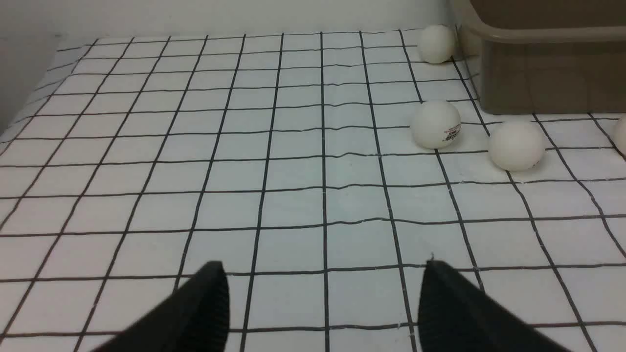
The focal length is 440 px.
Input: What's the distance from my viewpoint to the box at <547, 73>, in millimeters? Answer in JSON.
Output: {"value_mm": 358}
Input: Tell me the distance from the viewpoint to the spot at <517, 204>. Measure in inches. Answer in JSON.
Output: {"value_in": 12.5}
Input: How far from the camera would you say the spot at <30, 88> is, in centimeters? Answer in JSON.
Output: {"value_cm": 48.1}
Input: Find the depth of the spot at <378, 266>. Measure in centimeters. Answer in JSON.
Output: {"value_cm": 28.3}
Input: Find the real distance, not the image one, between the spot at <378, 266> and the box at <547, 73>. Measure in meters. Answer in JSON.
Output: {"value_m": 0.218}
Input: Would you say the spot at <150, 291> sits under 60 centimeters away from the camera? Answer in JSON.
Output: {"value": true}
